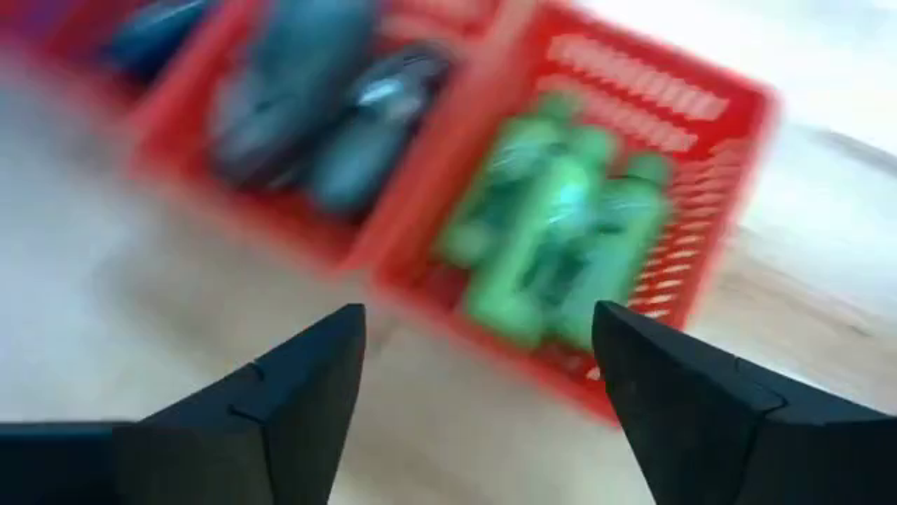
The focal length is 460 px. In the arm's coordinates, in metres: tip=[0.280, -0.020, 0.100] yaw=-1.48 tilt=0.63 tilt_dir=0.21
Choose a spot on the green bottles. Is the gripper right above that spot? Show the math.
Green bottles: pixel (554, 232)
Where the gripper would land: (489, 345)
Error right in the picture ≈ 0.028 m
Error up in the picture ≈ 0.048 m
Picture right, in the arm's axes = (cos(yaw), sin(yaw)) = (cos(-1.48), sin(-1.48)) = (0.091, -0.996)
Picture up, in the arm's axes = (-sin(yaw), cos(yaw)) = (0.996, 0.091)
Move = error right · picture right + error up · picture up = 0.028 · (0.091, -0.996) + 0.048 · (0.996, 0.091) = (0.050, -0.024) m
Target = tip + move = (0.280, -0.020) + (0.050, -0.024) = (0.330, -0.044) m
Distance to move = √(0.050² + (-0.024)²) = 0.055 m
Lined up (within 0.02 m)? 0.055 ≥ 0.02, so no
